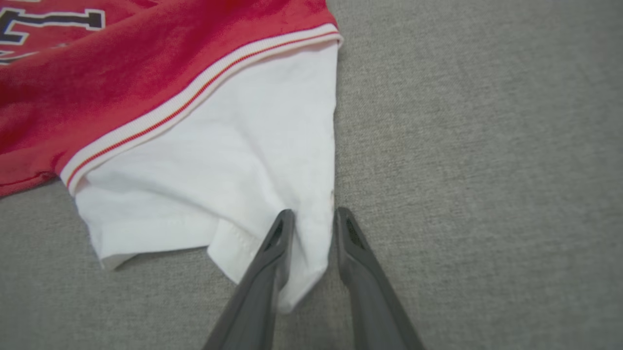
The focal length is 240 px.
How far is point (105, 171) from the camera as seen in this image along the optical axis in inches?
4.41

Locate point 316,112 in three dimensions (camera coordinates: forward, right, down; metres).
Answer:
(0.112, 0.002, -0.038)

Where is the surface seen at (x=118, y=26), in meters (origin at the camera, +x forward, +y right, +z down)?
(0.118, -0.098, -0.084)

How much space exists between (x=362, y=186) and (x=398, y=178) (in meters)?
0.015

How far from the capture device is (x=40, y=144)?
12.6 centimetres

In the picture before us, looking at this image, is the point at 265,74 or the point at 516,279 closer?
the point at 516,279

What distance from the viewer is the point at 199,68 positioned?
4.94 inches

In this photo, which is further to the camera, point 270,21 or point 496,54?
point 270,21

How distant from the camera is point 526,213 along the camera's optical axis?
0.086m

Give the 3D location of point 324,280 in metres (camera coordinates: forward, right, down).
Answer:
(0.095, 0.005, 0.035)

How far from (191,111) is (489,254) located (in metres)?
0.145

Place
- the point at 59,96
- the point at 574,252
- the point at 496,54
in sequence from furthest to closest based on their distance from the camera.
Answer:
1. the point at 59,96
2. the point at 496,54
3. the point at 574,252

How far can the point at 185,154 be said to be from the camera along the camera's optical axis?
0.112 meters

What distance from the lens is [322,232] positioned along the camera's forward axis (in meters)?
0.095

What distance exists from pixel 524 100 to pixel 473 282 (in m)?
0.078

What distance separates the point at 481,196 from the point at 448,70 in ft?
0.193

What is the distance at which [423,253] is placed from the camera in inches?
3.55

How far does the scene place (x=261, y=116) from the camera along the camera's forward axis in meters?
0.114

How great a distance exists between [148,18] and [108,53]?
0.028 meters

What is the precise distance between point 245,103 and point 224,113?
0.45 inches

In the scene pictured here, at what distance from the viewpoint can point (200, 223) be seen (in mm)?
105

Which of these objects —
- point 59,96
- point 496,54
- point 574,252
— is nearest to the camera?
point 574,252

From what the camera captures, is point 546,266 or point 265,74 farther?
point 265,74
